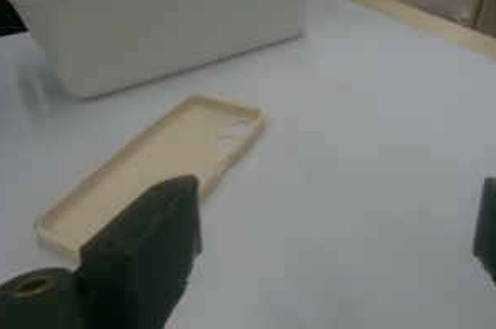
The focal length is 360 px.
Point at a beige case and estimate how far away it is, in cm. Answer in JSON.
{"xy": [152, 162], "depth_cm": 27.4}
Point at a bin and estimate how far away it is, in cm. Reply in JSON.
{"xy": [158, 22], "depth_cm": 32.6}
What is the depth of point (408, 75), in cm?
36.1
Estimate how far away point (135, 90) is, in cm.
34.8
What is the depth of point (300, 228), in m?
0.228
